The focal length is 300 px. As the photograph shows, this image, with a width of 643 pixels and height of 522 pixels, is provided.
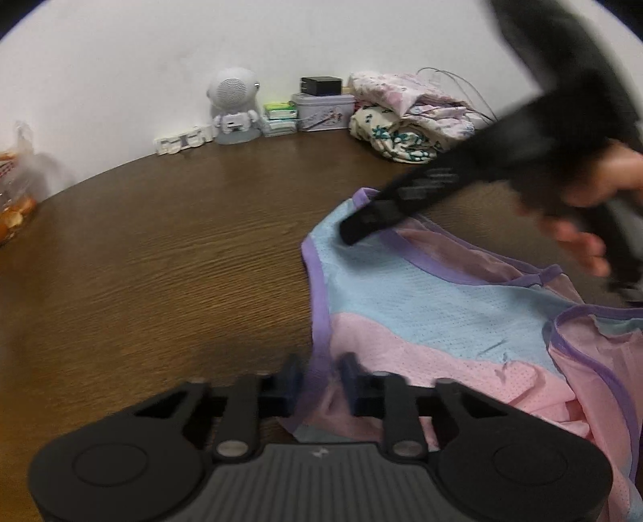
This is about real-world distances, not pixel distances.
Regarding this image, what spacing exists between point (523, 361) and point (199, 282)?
0.242 m

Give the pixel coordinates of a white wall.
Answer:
[160, 48]

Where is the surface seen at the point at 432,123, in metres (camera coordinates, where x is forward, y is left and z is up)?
(0.316, -0.139, 0.213)

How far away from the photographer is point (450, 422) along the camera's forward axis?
71 millimetres

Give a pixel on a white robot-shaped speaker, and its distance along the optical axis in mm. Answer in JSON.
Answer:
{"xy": [235, 107], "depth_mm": 406}

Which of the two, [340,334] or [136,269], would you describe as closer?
[340,334]

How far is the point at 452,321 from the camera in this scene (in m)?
0.188

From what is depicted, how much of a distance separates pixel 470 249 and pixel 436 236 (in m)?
0.037

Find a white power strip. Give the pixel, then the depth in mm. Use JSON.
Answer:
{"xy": [183, 140], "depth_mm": 429}

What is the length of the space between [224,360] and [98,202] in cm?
35.3

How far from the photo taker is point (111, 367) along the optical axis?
165 millimetres

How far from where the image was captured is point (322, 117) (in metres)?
0.454

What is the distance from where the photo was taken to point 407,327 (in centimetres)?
18.4

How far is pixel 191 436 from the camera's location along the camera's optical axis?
67 millimetres

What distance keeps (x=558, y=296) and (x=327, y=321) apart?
19.6 centimetres

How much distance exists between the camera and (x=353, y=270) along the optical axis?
220 mm

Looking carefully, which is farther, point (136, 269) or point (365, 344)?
point (136, 269)

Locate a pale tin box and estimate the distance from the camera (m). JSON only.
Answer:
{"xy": [323, 112], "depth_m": 0.449}

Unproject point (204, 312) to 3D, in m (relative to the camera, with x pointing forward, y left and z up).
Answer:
(0.200, 0.083, -0.015)

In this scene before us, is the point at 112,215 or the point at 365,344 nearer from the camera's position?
the point at 365,344

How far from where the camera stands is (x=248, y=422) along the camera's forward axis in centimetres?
7.0
